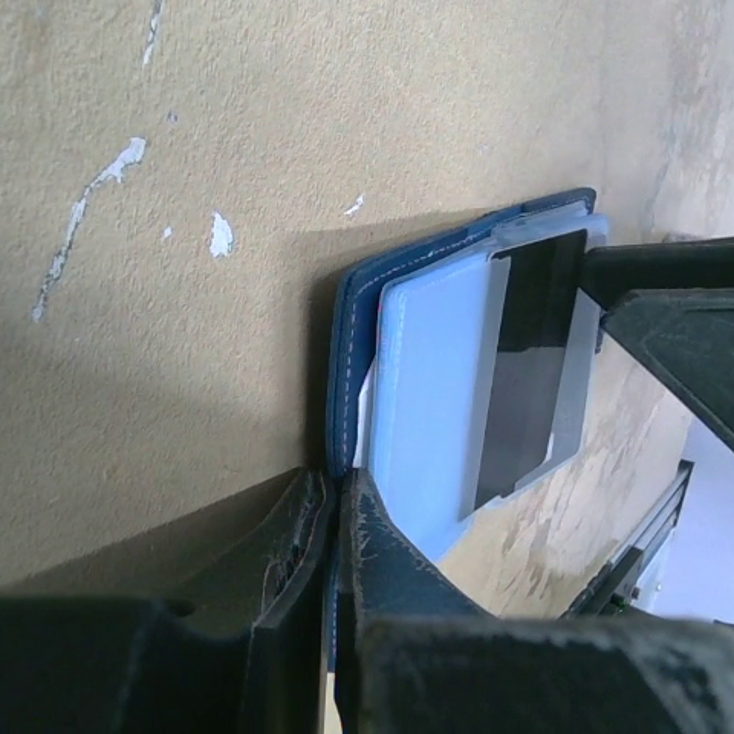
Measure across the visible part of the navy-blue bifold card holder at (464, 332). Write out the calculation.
Real size ≈ 9.6 cm
Edge pixels: (442, 553), (476, 220)
Size in the image = sqrt((476 - 442)^2 + (553 - 220)^2) = 335 px
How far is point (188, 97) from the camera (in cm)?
10.0
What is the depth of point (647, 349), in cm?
18.0
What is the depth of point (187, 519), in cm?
12.4
